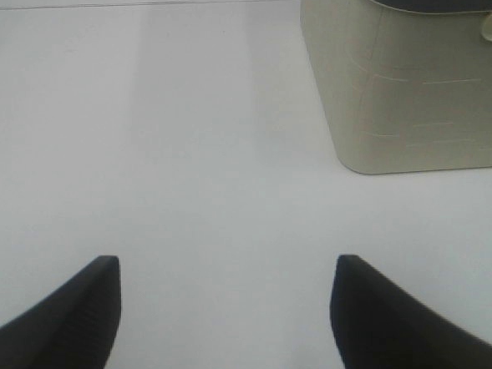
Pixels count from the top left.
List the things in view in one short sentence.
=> A beige or greyish-tan container with a dark top is at the upper right, and two dark gripper fingers are at the bottom.
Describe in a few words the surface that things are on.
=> A plain, smooth white surface
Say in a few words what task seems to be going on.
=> Possibly reaching toward a container
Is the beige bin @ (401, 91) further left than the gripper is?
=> no
